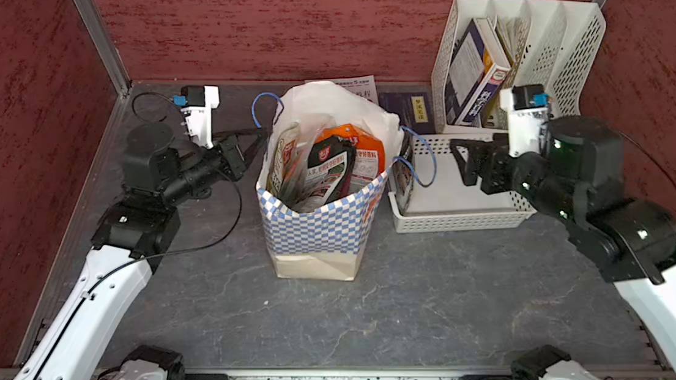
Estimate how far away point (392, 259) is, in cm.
91.8
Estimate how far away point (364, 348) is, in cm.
81.1
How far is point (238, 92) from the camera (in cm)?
121.8
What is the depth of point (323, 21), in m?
1.108
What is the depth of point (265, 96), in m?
0.697
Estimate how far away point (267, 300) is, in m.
0.868
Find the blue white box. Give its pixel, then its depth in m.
(479, 65), 0.986 m
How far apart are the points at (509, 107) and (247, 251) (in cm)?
59.8
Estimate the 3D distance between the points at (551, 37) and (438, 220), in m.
0.541
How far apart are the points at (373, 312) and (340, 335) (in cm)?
7.7
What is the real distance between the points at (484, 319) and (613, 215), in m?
0.488
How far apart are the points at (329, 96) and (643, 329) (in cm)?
75.7
